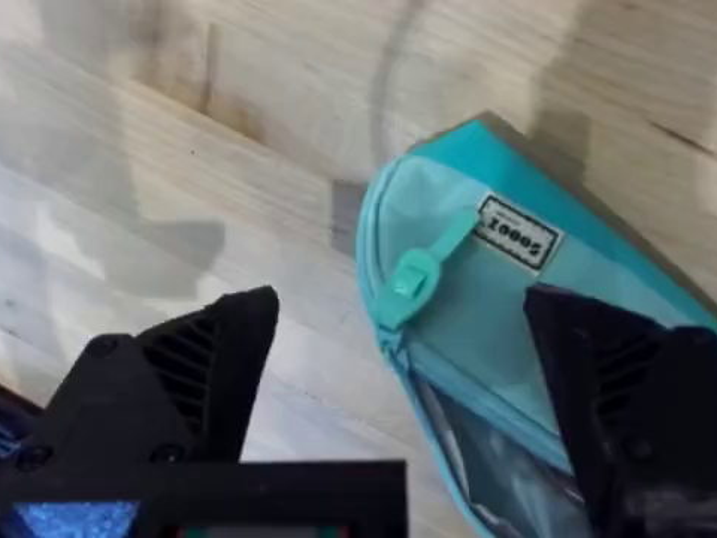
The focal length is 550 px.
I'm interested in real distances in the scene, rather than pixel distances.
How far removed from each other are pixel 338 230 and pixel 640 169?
148 mm

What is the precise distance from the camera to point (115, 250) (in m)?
0.350

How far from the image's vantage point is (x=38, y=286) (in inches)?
15.33

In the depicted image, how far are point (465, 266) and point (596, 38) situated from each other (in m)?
0.109

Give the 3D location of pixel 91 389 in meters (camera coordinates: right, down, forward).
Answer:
(-0.072, 0.033, 0.155)

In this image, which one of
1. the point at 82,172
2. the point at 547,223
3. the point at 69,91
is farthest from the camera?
the point at 82,172

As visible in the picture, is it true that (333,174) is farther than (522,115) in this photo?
Yes

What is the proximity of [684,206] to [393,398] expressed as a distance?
0.187 meters

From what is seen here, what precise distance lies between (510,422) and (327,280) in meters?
0.142

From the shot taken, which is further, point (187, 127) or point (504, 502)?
point (187, 127)

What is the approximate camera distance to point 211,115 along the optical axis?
0.942 feet

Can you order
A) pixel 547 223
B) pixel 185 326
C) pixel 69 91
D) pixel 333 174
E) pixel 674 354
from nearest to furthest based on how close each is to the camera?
1. pixel 674 354
2. pixel 185 326
3. pixel 547 223
4. pixel 333 174
5. pixel 69 91

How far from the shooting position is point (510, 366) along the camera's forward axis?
0.611 ft

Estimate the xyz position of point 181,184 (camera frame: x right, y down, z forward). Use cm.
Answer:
(-9.8, -4.7, 31.2)

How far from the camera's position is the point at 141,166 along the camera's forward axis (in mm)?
316

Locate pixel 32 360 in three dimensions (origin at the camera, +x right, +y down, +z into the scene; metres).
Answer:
(-0.243, 0.068, 0.427)

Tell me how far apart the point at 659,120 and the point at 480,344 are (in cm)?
12.3

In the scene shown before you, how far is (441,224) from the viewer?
20.6 cm

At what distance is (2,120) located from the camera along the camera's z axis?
336 mm

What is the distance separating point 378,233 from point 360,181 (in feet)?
0.238

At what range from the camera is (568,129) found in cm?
22.9

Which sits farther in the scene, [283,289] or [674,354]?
[283,289]

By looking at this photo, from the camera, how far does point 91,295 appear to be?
375 mm
